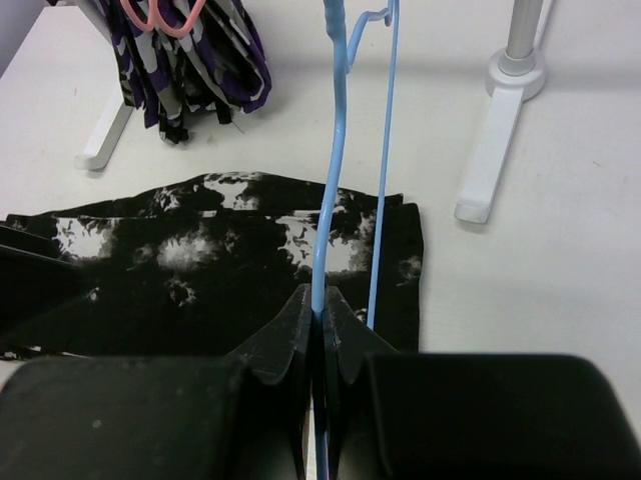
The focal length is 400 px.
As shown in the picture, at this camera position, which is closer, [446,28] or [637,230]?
[637,230]

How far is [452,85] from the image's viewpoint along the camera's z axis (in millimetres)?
455

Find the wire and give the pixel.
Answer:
(329, 189)

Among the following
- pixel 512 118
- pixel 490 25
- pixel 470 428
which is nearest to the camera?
pixel 470 428

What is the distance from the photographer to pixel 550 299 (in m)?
0.346

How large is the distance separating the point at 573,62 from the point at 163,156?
1.654 feet

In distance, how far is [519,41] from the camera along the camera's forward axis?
0.377 metres

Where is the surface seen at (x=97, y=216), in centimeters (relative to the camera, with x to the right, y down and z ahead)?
(-27.1, -2.7, 48.4)

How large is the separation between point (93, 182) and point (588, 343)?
60.3 centimetres

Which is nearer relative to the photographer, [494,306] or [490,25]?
[494,306]

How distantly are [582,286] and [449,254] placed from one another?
11.6cm

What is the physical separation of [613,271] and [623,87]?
202 millimetres

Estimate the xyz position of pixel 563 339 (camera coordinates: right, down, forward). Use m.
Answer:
(0.210, 0.086, 0.333)

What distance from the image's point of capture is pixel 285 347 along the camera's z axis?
0.283ft

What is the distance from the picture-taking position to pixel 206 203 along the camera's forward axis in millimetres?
439

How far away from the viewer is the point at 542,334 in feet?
1.108

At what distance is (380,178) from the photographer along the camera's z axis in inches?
17.08

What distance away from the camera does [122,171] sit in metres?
0.537
